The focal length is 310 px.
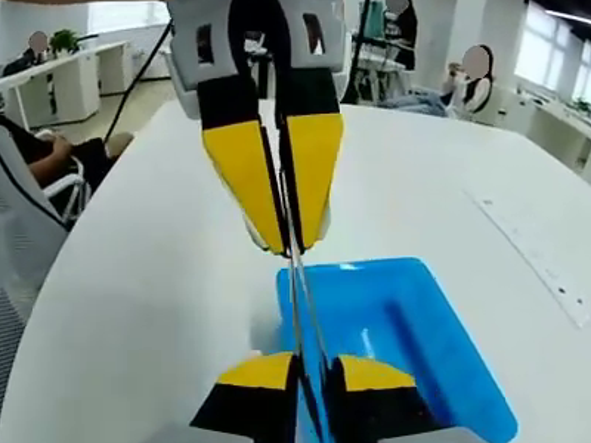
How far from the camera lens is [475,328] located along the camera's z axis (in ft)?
0.814

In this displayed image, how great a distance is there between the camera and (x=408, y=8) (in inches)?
79.25

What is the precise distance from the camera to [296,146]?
105 millimetres

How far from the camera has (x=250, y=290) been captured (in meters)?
0.274

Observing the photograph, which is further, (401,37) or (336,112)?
(401,37)

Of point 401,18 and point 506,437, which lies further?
point 401,18

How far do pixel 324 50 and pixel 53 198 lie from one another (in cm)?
80.4

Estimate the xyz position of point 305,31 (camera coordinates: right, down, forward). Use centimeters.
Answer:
(0.3, -8.0, 11.5)

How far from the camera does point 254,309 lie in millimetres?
257

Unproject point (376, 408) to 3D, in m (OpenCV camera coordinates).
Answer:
(0.020, 0.050, 0.070)

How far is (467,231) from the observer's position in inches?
14.82

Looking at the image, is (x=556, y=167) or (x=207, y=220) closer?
(x=207, y=220)

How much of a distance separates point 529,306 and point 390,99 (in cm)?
232.9

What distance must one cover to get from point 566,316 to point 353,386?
1.144ft

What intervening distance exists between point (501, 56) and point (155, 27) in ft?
16.167

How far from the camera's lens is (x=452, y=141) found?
0.678m

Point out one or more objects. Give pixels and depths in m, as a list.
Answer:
- container [407, 341]: 0.235 m

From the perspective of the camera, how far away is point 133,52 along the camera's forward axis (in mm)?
3466
